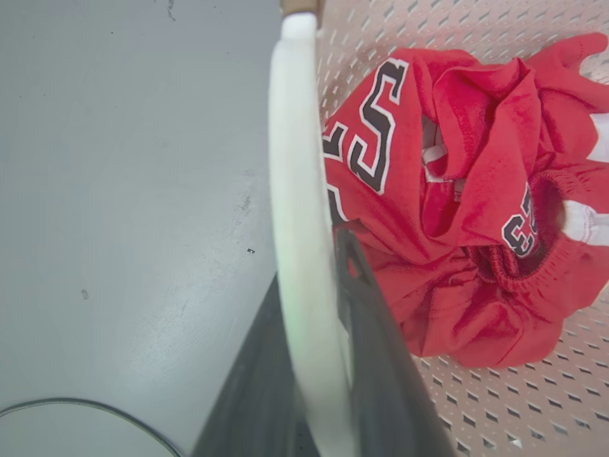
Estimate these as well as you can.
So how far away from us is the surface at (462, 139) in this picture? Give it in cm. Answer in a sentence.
The surface at (462, 139) has a depth from the camera of 19.3 cm.
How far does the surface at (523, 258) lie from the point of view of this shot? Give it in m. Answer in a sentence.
The camera is separated from the surface at (523, 258) by 0.203 m.
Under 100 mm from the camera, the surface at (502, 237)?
No
